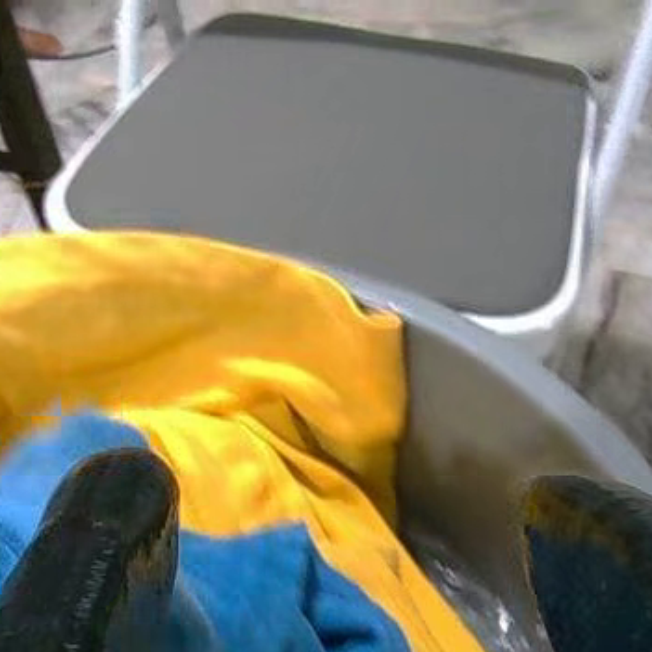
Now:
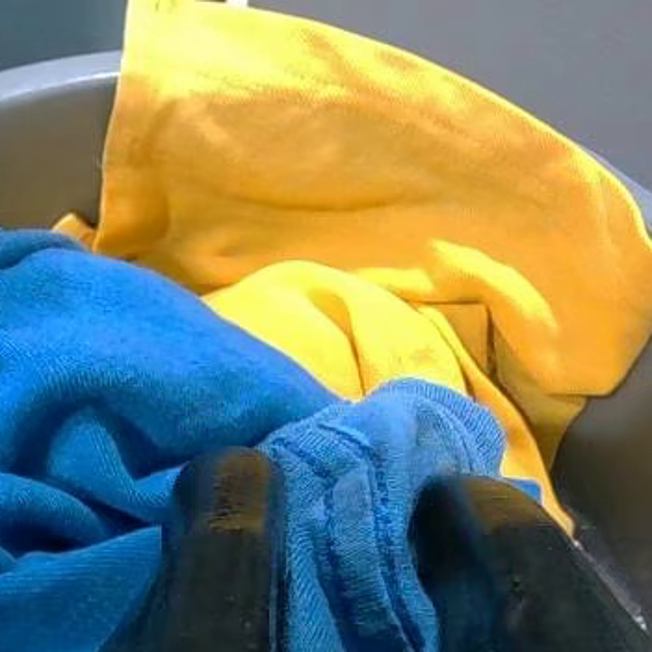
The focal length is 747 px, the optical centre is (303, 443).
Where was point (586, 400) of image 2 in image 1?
[392, 446]
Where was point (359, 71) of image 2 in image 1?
[110, 257]
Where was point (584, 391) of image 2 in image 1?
[381, 439]
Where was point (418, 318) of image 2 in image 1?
[225, 425]
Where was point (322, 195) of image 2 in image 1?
[119, 354]
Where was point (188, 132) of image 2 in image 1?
out of view
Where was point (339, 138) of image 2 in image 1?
[113, 308]
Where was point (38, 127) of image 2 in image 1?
out of view
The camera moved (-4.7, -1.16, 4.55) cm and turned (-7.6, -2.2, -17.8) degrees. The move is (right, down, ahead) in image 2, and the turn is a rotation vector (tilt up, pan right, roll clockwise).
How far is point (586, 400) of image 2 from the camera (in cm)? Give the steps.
Match in image 1: (392, 446)
Lens distortion: small
With the camera's turn undone = (392, 446) rotated by (7.6, 2.2, 17.8) degrees = (432, 380)
Shift in x = 432 - 586 = -154 px
Pixels from centre = 432 - 303 = 129 px
Depth = (focal length × move right - pixels from centre × move ahead) / shift = (747 × (-4.7) - 129 × 4.55) / (-154) = (-3510.9 - 586.95) / (-154) = -4097.85 / (-154) = 26.6 cm
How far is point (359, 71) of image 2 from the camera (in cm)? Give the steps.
Match in image 1: (110, 257)
Lens distortion: small
With the camera's turn undone = (110, 257) rotated by (7.6, 2.2, 17.8) degrees = (216, 102)
Shift in x = 216 - 359 = -143 px
Pixels from centre = 216 - 303 = -87 px
Depth = (focal length × move right - pixels from centre × move ahead) / shift = (747 × (-4.7) - (-87) × 4.55) / (-143) = (-3510.9 - (-395.85)) / (-143) = -3115.05 / (-143) = 21.8 cm
